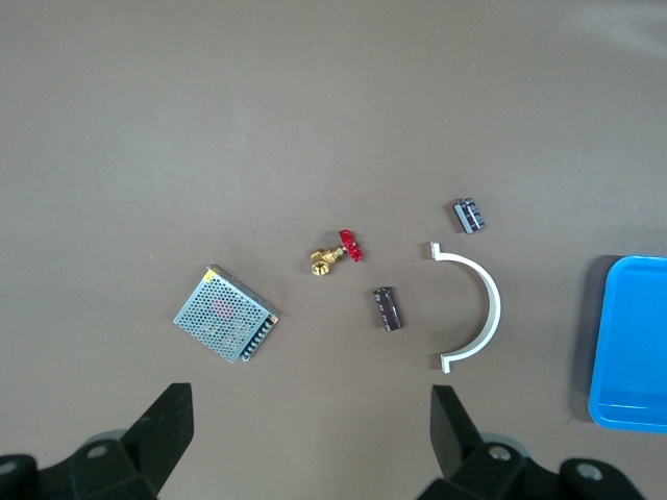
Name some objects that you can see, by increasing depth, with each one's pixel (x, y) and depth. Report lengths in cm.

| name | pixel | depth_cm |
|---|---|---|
| brass valve | [321, 259] | 59.3 |
| black cylindrical capacitor | [384, 297] | 60.3 |
| white curved handle | [494, 308] | 60.3 |
| metal power supply | [222, 313] | 60.4 |
| blue plastic tray | [628, 392] | 62.7 |

